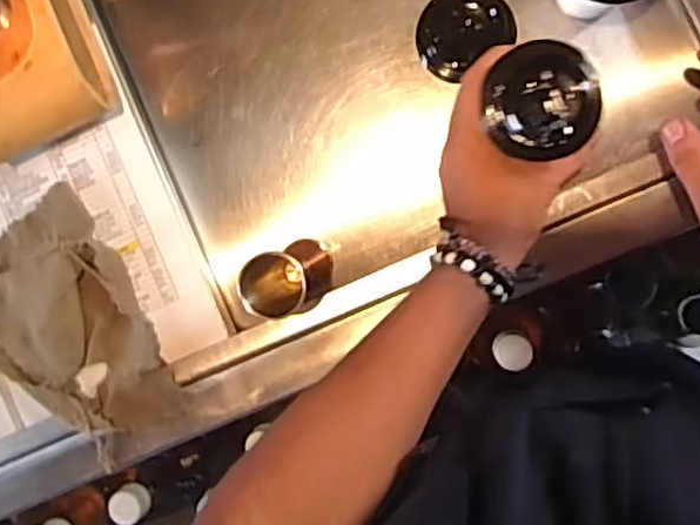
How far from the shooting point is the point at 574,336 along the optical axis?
0.681m

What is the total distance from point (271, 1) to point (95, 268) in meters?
0.260

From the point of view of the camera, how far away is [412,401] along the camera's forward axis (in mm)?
469

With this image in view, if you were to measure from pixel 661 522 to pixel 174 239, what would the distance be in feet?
1.345

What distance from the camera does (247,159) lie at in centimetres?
61.3

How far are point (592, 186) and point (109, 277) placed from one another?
0.380 meters

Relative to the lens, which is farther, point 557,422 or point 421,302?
point 421,302

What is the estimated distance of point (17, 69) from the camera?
0.528m

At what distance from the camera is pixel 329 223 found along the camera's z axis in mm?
1034

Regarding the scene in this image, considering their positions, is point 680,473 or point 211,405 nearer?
point 680,473

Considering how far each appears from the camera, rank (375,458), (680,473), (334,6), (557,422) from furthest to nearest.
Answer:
(334,6) > (375,458) > (557,422) > (680,473)

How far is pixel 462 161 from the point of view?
0.499 metres

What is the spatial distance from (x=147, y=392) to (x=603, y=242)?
1.230ft

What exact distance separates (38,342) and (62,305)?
3.8cm

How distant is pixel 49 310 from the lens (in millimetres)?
596

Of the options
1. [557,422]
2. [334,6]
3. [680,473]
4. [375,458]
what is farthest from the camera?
[334,6]

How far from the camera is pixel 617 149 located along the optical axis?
577 mm

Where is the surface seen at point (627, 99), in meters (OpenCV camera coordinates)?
(0.212, -0.125, 0.568)

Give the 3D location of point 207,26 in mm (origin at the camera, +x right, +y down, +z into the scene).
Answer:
(-121, -199, 616)

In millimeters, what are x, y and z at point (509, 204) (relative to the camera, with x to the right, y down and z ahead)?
(103, -38, 485)

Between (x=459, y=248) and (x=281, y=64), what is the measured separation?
231mm

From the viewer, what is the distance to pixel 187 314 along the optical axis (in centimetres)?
60.3

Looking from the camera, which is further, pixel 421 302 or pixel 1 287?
pixel 1 287
